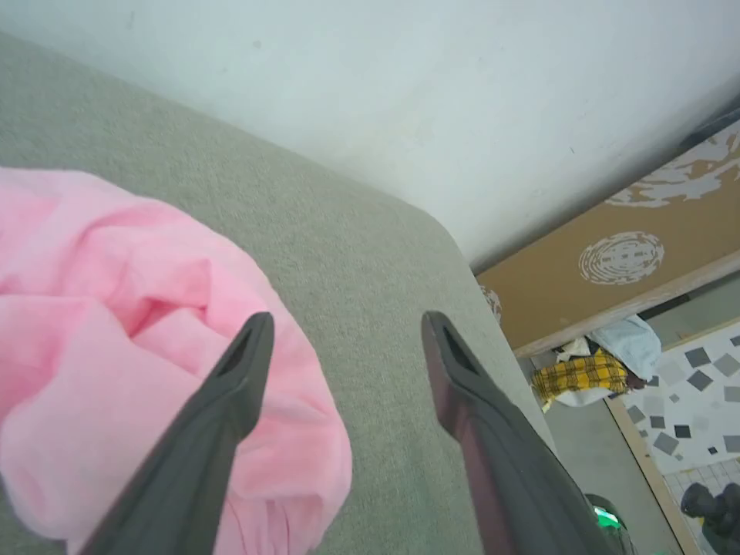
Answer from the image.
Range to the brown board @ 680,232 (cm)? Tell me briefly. Estimated at 82.9 centimeters.
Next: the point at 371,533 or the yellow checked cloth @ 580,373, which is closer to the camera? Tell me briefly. The point at 371,533, I think.
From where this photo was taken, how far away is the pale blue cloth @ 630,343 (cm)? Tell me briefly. I'd estimate 124.5 centimeters.
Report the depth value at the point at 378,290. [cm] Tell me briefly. I'd estimate 39.1 centimeters.
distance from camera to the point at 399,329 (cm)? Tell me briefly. Approximately 38.1 centimeters.
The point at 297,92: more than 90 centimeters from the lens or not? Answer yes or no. no
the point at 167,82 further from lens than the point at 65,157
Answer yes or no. yes
